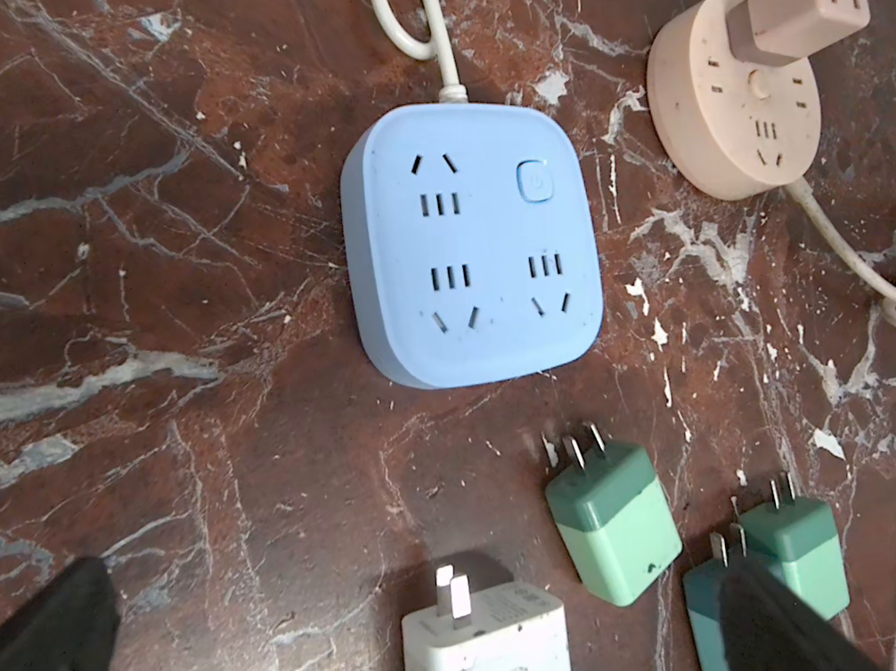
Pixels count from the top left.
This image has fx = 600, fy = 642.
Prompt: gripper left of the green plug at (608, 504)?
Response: yes

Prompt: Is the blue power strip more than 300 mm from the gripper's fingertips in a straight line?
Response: no

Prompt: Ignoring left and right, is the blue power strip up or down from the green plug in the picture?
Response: up

